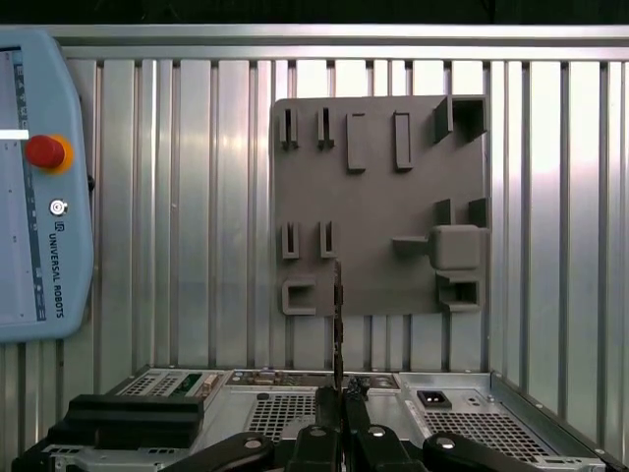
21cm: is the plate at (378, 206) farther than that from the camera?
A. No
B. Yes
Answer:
B.
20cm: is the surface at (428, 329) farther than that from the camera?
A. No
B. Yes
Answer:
B.
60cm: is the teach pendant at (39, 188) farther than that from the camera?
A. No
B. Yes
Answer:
A.
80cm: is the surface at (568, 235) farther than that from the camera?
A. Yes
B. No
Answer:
B.
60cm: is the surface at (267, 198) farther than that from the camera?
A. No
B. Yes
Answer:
A.
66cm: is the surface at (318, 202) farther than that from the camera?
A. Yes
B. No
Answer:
B.
